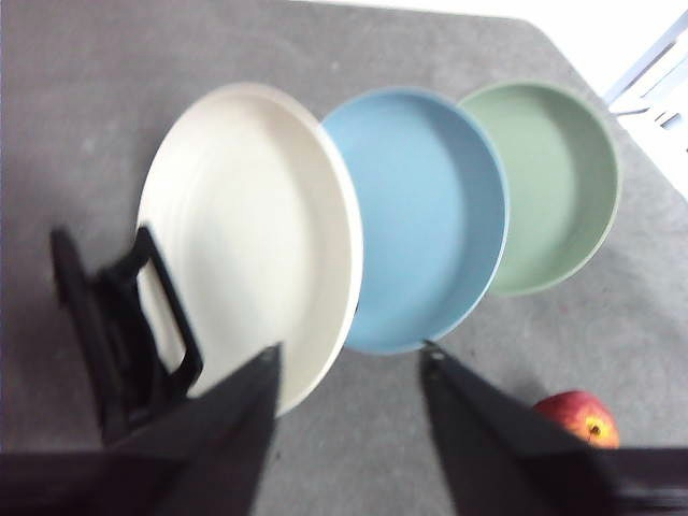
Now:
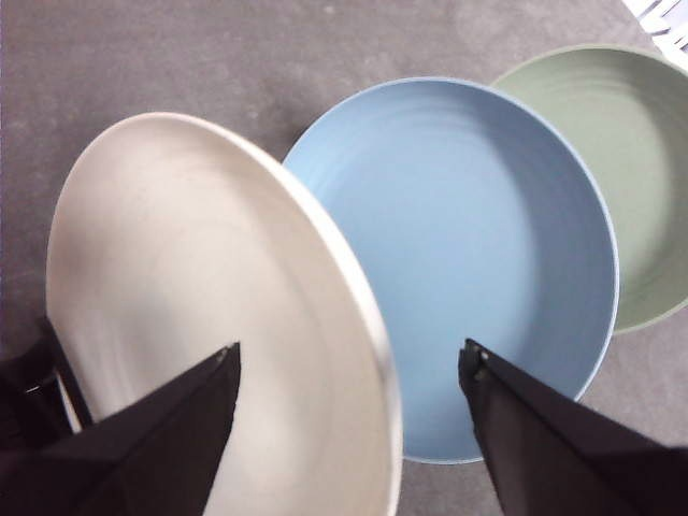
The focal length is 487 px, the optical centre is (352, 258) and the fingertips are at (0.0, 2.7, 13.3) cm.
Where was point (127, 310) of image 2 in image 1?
[194, 232]
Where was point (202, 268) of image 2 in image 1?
[249, 198]
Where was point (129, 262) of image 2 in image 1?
[201, 198]
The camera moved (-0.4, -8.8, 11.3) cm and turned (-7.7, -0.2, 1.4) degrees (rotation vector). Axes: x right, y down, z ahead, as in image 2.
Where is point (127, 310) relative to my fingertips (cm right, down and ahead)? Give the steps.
Same point in image 1: (194, 232)
Lens distortion: small
Without the rotation = (194, 232) rotated by (7.7, 0.2, -1.4) degrees = (192, 170)
Shift in y = 170 − 310 = -140 px
Pixels from centre = 170 − 258 = -88 px
Depth = (focal length × move down − pixels from centre × move ahead) / shift = (487 × (-8.8) − (-88) × 11.3) / (-140) = (-4285.6 − (-994.4)) / (-140) = -3291.2 / (-140) = 23.5 cm
Right of the camera = (x − centre x) × depth / focal length = (127 − 352) × 23.5 / 487 = -10.9 cm
Down from the camera = (y − centre y) × depth / focal length = (310 − 258) × 23.5 / 487 = 2.5 cm
Offset = (right, down, depth) − fingertips = (-10.9, 2.5, 23.5) − (0.0, 2.7, 13.3) = (-10.9, -0.2, 10.2) cm
Between the fingers? no
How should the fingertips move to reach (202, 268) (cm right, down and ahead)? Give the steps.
Same point in image 1: (249, 198)
Lens distortion: small
Without the rotation = (249, 198) rotated by (7.7, 0.2, -1.4) degrees = (246, 133)
Shift in y = 133 − 268 = -135 px
Pixels from centre = 133 − 258 = -125 px
Depth = (focal length × move down − pixels from centre × move ahead) / shift = (487 × (-8.8) − (-125) × 11.3) / (-135) = (-4285.6 − (-1412.5)) / (-135) = -2873.1 / (-135) = 21.3 cm
Right of the camera = (x − centre x) × depth / focal length = (202 − 352) × 21.3 / 487 = -6.6 cm
Down from the camera = (y − centre y) × depth / focal length = (268 − 258) × 21.3 / 487 = 0.4 cm
Offset = (right, down, depth) − fingertips = (-6.6, 0.4, 21.3) − (0.0, 2.7, 13.3) = (-6.6, -2.3, 8.0) cm
Between the fingers? no
